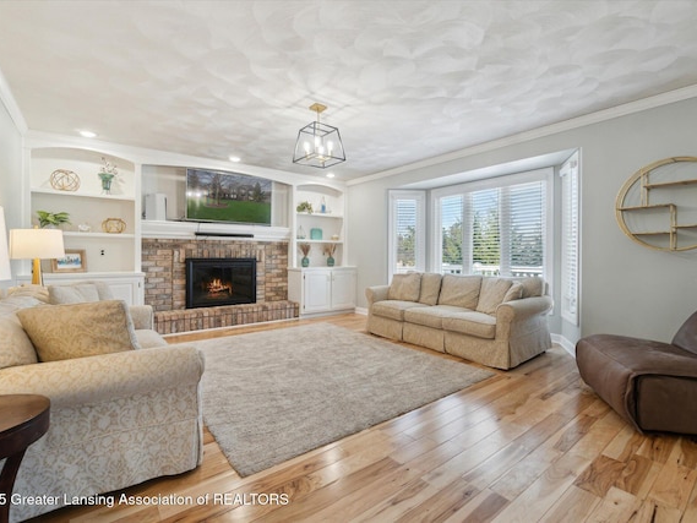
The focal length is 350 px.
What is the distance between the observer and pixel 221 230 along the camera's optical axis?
5753mm

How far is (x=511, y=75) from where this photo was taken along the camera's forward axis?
279cm

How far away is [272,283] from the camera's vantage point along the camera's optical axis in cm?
645

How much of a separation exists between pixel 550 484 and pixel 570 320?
2.82m

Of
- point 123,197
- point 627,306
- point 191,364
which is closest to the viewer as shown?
point 191,364

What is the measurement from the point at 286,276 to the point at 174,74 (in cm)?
411

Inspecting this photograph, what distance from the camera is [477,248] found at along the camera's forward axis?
532 centimetres

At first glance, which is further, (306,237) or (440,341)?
(306,237)

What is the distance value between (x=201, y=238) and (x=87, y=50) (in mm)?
3279

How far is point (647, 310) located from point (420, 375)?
2.23m

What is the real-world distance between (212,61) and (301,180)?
3791 millimetres

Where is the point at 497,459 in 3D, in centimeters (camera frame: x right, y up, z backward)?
(85, -112, -192)

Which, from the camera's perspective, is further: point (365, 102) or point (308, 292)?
point (308, 292)

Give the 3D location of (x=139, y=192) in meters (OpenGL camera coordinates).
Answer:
(-2.90, 0.96, -4.99)

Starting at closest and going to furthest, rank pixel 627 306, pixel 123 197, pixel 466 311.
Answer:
pixel 627 306, pixel 466 311, pixel 123 197

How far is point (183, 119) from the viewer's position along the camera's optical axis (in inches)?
153

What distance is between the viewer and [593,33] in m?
2.24

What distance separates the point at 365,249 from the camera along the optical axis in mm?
6608

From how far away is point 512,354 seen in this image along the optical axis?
3389 millimetres

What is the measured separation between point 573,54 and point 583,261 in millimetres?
2102

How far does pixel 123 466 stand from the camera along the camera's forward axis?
1.72 meters

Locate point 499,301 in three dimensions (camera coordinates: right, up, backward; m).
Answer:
(1.76, -0.47, -3.97)

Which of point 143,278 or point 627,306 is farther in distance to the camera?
point 143,278
